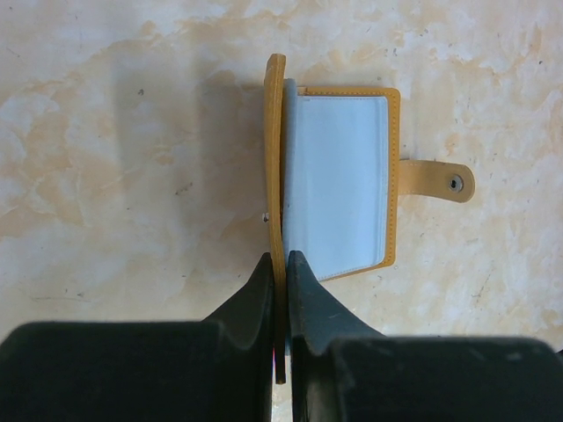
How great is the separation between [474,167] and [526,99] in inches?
2.87

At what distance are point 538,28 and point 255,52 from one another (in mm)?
230

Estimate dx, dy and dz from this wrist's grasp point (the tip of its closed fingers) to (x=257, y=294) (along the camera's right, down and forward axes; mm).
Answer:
(-7, 3, -50)

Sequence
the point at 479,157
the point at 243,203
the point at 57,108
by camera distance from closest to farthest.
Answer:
the point at 57,108, the point at 243,203, the point at 479,157

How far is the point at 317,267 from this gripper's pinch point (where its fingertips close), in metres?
0.047

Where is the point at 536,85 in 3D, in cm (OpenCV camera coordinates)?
(19.2, -9.5, 28.3)

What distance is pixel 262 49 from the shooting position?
180 mm

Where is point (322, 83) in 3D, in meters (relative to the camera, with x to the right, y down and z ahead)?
(0.021, -0.067, 0.198)

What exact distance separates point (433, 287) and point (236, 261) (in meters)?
0.149

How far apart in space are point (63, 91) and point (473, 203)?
0.256 meters

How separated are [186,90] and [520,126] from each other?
9.78 inches

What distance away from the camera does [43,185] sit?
0.148 meters

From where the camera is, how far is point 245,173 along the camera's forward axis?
18.6 cm

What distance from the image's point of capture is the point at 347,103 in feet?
0.614

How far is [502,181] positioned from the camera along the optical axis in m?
0.280

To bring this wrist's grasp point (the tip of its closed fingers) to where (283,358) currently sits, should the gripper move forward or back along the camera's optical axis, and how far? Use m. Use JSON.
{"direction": "back", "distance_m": 0.050}

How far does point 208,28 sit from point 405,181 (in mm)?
138

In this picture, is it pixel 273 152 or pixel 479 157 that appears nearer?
pixel 273 152

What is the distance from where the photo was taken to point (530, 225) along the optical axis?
306mm

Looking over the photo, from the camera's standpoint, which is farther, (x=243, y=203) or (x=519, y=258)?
(x=519, y=258)

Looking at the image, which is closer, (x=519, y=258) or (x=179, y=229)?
(x=179, y=229)

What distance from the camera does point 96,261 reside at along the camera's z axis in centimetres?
16.0

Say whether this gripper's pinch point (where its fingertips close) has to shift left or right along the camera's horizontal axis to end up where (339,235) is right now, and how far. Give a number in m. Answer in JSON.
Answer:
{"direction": "right", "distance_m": 0.029}

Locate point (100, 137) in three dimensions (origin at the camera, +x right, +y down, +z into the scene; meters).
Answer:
(-0.074, -0.030, 0.154)

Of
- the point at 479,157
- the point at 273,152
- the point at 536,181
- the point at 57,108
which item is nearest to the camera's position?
the point at 273,152

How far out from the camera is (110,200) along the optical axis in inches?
6.28

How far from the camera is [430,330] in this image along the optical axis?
0.034 meters
